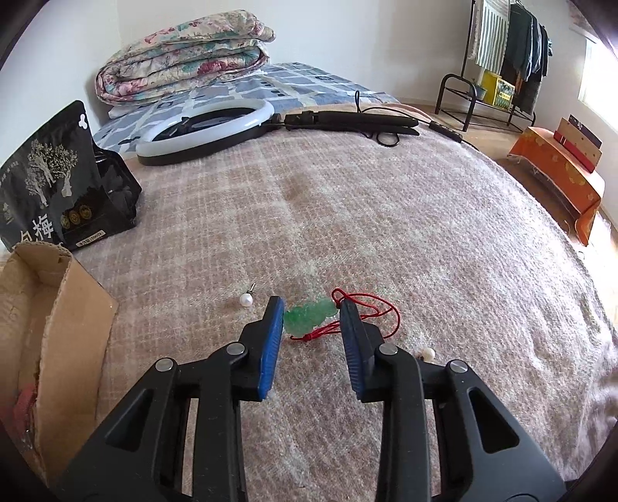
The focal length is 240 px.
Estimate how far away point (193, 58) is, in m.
0.624
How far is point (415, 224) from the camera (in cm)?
20.1
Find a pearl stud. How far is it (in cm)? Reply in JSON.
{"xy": [246, 300], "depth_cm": 15.1}
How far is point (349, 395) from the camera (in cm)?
11.3
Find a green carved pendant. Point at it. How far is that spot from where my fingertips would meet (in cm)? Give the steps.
Where the fingertips would meet: pixel (309, 305), depth ≈ 13.1 cm
Green carved pendant: pixel (309, 319), depth ≈ 11.9 cm
Ahead = object depth − fingertip depth = 11.9 − 13.1 = -1.2 cm
Right of the fingertips ≈ 0.0 cm
Down from the fingertips ≈ 0.4 cm
Straight-line distance = √(ahead² + right² + down²) = √((-1.2)² + 0.0² + 0.4²) = 1.3 cm
